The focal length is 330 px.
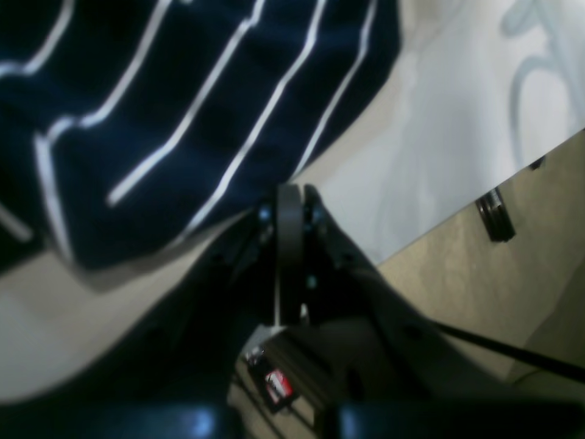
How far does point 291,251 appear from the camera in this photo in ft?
0.317

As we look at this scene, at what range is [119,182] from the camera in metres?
0.137

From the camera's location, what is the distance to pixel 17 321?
0.123 m

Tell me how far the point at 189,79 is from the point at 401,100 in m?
0.120

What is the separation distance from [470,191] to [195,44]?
0.603ft

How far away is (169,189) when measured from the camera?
0.474 ft

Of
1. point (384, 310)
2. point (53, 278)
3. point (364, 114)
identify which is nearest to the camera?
point (384, 310)

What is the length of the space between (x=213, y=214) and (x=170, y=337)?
96 millimetres

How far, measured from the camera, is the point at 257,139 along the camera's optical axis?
16.0 cm

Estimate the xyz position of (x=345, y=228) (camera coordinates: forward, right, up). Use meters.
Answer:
(0.185, 0.029, -0.005)

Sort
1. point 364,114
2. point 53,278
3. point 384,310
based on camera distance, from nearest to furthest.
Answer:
point 384,310 → point 53,278 → point 364,114

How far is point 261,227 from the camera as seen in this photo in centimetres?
9.7

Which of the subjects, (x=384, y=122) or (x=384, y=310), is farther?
(x=384, y=122)

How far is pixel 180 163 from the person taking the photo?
147 millimetres

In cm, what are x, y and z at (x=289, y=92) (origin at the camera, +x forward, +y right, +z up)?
(16.5, -0.2, 6.3)

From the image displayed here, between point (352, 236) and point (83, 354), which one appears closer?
point (83, 354)

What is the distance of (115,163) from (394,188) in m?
0.147

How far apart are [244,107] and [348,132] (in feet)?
0.197

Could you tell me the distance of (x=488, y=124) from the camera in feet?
0.727

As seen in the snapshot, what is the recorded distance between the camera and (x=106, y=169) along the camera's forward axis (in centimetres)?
13.5

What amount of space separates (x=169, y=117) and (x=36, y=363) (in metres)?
0.112

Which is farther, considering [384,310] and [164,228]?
[164,228]

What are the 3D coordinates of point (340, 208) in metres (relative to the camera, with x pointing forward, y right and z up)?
(0.183, 0.026, 0.006)
